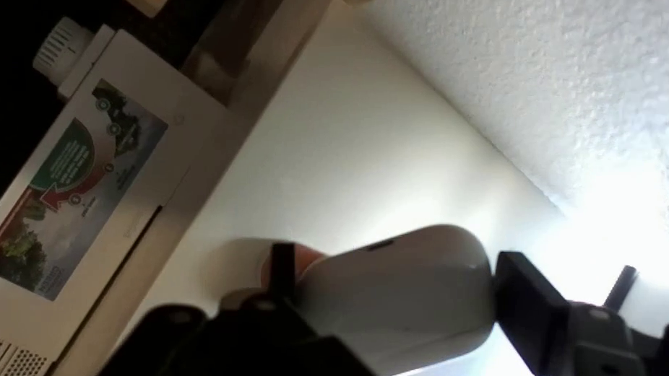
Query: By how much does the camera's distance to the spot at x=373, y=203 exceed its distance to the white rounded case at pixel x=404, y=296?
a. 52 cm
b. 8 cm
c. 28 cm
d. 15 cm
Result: c.
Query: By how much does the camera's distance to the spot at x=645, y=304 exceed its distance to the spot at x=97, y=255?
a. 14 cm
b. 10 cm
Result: a.
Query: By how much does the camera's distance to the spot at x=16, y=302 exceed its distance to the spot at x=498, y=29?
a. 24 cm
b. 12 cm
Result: b.
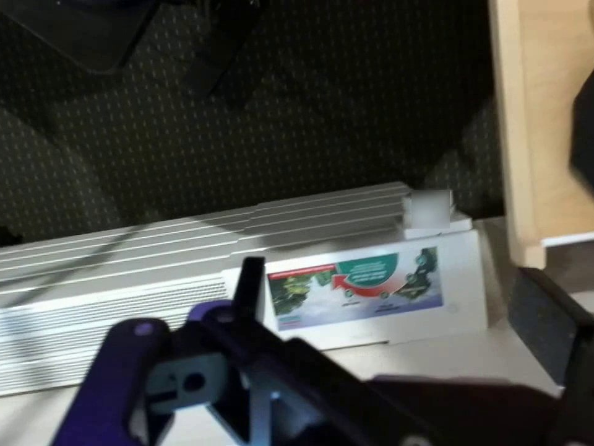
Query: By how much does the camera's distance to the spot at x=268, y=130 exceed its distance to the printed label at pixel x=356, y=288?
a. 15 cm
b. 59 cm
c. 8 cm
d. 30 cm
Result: b.
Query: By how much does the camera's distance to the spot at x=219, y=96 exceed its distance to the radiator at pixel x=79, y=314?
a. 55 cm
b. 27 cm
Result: a.
